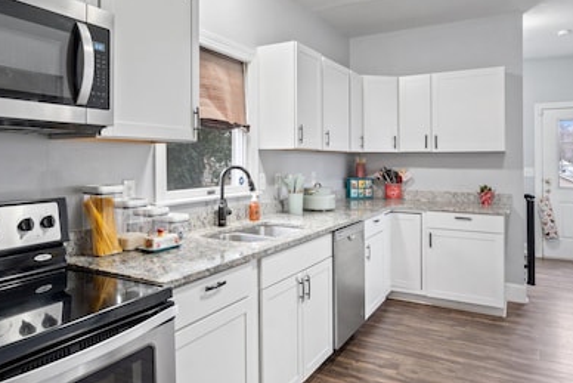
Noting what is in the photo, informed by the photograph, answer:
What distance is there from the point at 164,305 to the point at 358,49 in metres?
4.21

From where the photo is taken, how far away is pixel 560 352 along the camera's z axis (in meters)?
3.40

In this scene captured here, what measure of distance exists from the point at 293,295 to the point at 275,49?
1736 mm

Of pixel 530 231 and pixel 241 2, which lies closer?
pixel 241 2

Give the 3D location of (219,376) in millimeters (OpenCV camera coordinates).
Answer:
(-271, 718, 1882)

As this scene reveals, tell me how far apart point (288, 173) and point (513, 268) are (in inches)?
90.8

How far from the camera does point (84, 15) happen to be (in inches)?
60.0

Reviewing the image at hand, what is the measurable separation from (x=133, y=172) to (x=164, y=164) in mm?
232

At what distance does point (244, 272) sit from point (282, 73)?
1739mm

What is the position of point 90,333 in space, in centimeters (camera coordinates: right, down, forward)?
(-51, 37, 121)

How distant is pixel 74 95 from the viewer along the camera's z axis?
4.90 ft

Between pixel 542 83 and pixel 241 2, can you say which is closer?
pixel 241 2

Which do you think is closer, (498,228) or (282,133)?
(282,133)

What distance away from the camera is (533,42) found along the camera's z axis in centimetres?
559

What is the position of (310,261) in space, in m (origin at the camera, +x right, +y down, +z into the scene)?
(0.12, 0.38, 2.66)

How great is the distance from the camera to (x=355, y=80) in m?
4.44

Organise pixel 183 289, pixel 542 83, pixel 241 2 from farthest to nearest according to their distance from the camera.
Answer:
1. pixel 542 83
2. pixel 241 2
3. pixel 183 289

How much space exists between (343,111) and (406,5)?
1.05 meters

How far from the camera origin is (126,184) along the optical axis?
7.15 feet

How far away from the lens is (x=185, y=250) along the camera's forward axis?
204 centimetres

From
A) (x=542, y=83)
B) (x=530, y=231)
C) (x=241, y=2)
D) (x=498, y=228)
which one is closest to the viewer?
(x=241, y=2)

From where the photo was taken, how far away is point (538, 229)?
6583 millimetres

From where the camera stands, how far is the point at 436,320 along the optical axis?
3956mm
